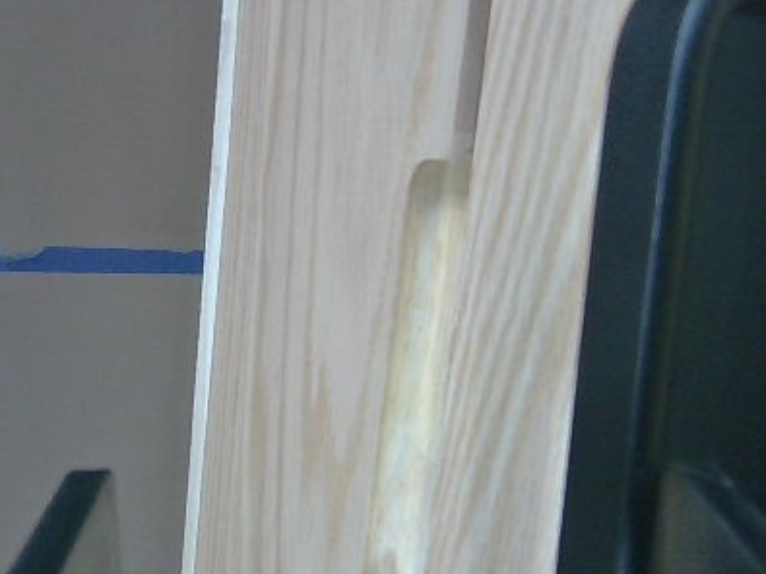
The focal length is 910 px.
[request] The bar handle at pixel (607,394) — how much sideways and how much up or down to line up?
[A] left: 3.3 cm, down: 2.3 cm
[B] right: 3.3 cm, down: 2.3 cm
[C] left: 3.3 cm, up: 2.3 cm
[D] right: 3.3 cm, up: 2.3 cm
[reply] D
